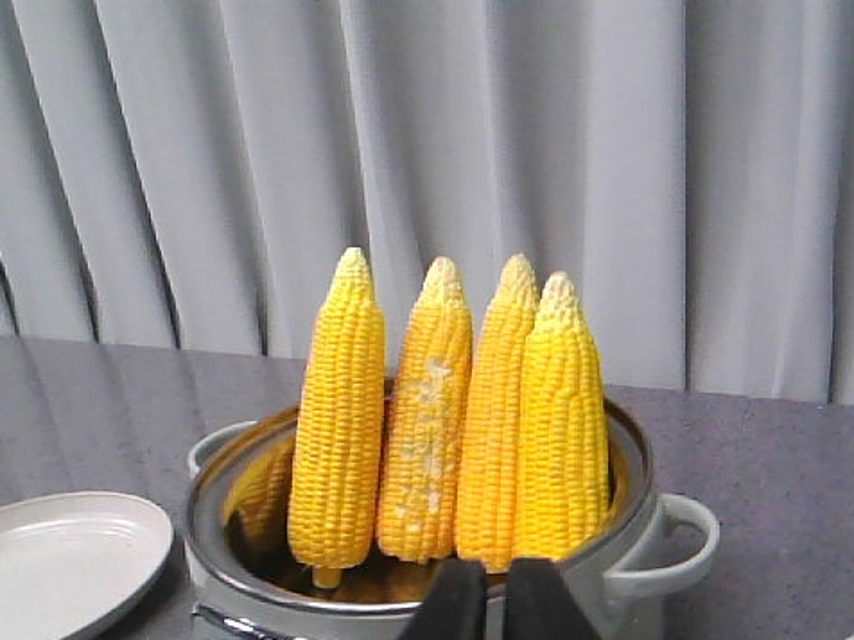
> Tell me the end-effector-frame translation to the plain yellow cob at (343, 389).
80 mm left, 99 mm down, 360 mm forward
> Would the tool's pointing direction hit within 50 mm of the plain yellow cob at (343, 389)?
no
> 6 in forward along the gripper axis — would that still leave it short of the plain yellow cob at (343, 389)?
yes
